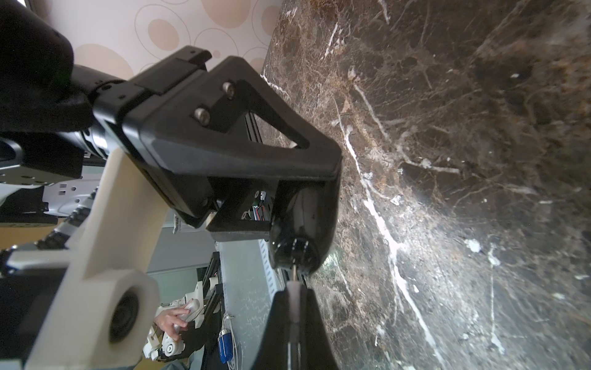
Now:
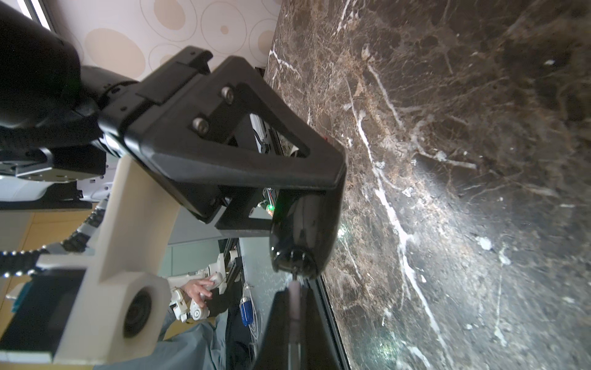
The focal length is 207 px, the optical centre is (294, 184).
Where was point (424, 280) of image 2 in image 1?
[416, 290]
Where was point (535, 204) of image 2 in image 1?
[516, 203]
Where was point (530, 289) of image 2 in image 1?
[521, 289]
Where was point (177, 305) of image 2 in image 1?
[148, 341]
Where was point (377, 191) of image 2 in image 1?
[365, 201]
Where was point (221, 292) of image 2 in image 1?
[197, 326]
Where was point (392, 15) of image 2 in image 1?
[375, 40]
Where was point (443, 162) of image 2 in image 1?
[428, 168]
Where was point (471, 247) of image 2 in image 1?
[461, 250]
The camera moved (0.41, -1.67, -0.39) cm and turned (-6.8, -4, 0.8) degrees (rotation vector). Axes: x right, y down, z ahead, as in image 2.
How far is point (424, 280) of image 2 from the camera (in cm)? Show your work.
In image 1: (416, 290)
Lens distortion: small, but non-square pixels can throw off triangulation
Estimated depth ≈ 18.0 cm
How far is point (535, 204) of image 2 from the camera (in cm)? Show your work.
In image 1: (516, 203)
Lens distortion: small
Without the rotation = (516, 203) rotated by (6.8, 4, -0.8) degrees = (549, 175)
Shift in y = 175 - 204 = -29 px
Pixels from centre = 175 - 184 = -9 px
Depth = (focal length × move down - pixels from centre × move ahead) / shift = (207 × (-1.67) - (-9) × (-0.39)) / (-29) = (-345.69 - 3.51) / (-29) = -349.2 / (-29) = 12.0 cm
